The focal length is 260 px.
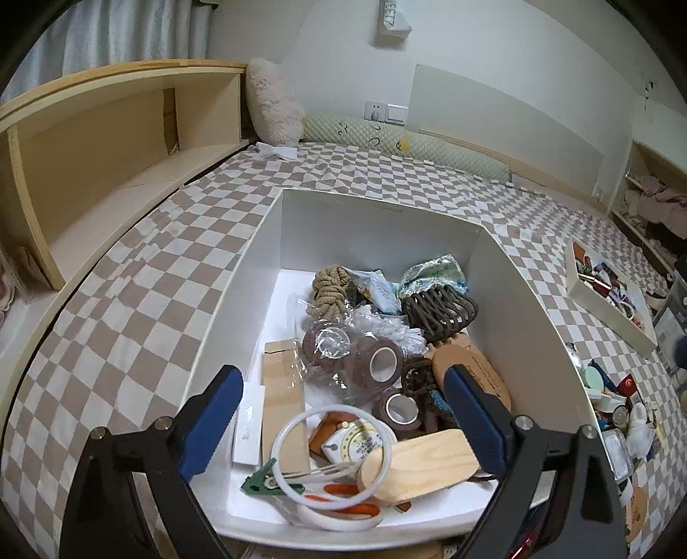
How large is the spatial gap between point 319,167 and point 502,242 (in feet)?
1.660

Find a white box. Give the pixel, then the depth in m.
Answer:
[387,206], 0.298 m

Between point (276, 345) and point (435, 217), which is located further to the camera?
point (435, 217)

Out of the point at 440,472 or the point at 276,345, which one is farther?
the point at 276,345

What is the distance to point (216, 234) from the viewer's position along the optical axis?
1.248 feet

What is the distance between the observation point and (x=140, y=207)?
375 mm

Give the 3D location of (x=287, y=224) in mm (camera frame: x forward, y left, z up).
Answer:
(314, 65, 86)

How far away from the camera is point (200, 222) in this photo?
0.398 metres

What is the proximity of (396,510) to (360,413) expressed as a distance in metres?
0.095

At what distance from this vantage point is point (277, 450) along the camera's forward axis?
0.519 ft

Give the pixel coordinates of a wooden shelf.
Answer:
[107,142]

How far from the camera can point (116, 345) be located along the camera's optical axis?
0.672 ft

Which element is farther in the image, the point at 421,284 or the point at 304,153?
the point at 304,153

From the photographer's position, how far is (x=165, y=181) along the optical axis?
469 millimetres

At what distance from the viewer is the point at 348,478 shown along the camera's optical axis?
16.0 centimetres

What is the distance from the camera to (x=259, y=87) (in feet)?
1.913

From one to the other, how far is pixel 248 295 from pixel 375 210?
0.592 feet

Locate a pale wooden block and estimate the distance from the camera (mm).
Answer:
(417, 467), 146 mm

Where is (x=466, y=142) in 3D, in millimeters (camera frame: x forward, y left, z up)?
(927, -557, 669)

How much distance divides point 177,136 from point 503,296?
102.6 cm
